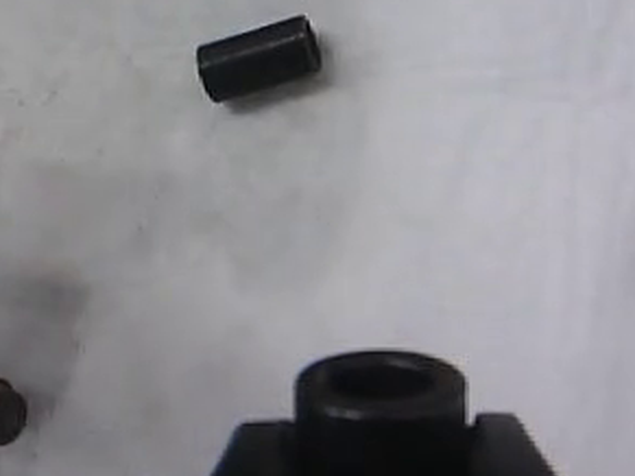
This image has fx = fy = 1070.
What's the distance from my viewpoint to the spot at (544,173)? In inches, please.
~11.8 inches
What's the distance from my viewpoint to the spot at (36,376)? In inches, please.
~12.9 inches
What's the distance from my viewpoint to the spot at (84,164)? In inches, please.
~13.2 inches
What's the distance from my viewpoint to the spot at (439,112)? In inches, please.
~12.2 inches
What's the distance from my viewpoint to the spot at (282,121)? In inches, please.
~12.6 inches
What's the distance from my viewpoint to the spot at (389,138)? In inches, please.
~12.3 inches
